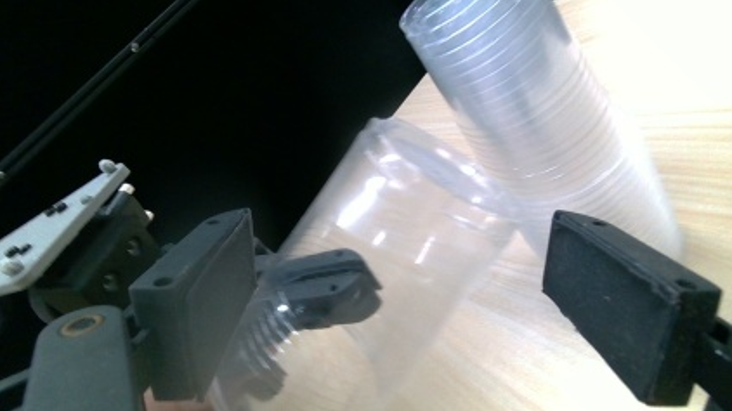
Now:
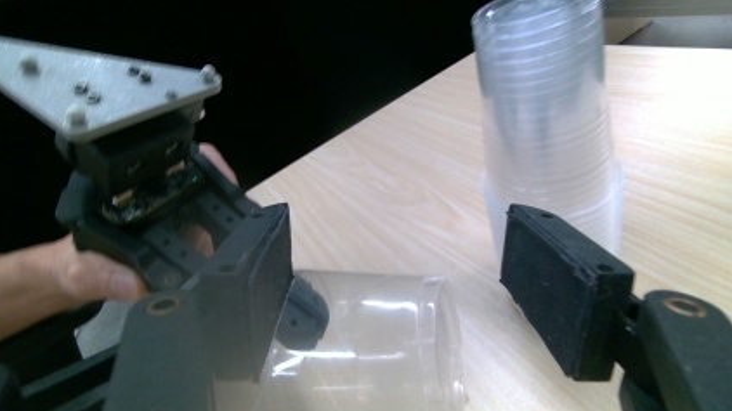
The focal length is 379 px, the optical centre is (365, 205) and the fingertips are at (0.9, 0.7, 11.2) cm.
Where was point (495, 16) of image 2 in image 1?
[422, 11]
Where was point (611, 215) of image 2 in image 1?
[640, 166]
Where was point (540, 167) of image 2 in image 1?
[536, 145]
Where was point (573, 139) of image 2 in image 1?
[559, 102]
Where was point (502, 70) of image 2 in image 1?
[450, 61]
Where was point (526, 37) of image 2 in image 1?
[460, 18]
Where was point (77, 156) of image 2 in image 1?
[52, 306]
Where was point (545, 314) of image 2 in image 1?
[606, 331]
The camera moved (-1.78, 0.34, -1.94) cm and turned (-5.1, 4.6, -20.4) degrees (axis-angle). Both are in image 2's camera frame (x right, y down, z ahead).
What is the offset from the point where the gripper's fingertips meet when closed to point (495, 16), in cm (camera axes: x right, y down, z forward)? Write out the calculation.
Same point in image 1: (422, 11)
Lens distortion: small
With the camera's turn undone = (422, 11) rotated by (5.1, -4.6, 20.4) degrees = (466, -1)
Disparity in x = 466 - 495 = -29 px
Pixels from centre = 466 - 365 = 101 px
Depth = (focal length * move right - pixels from centre * move ahead) / disparity = (379 * (-1.78) - 101 * (-1.94)) / (-29) = (-674.62 - (-195.94)) / (-29) = -478.68 / (-29) = 16.5 cm
Right of the camera = (x - centre x) * depth / focal length = (495 - 365) * 16.5 / 379 = 5.7 cm
Down from the camera = (y - centre y) * depth / focal length = (16 - 205) * 16.5 / 379 = -8.2 cm
Offset = (right, down, depth) - fingertips = (5.7, -8.2, 16.5) - (0.9, 0.7, 11.2) = (4.8, -8.9, 5.3) cm
Between the fingers? no
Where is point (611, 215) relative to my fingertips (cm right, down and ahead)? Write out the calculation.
Same point in image 1: (640, 166)
Lens distortion: small
With the camera's turn undone = (640, 166) rotated by (5.1, -4.6, 20.4) degrees = (599, 224)
Disparity in x = 599 - 611 = -12 px
Pixels from centre = 599 - 365 = 234 px
Depth = (focal length * move right - pixels from centre * move ahead) / disparity = (379 * (-1.78) - 234 * (-1.94)) / (-12) = (-674.62 - (-453.96)) / (-12) = -220.66 / (-12) = 18.4 cm
Right of the camera: about 12.1 cm
Down from the camera: about 0.5 cm
Offset = (right, down, depth) - fingertips = (12.1, 0.5, 18.4) - (0.9, 0.7, 11.2) = (11.2, -0.2, 7.2) cm
Between the fingers? no
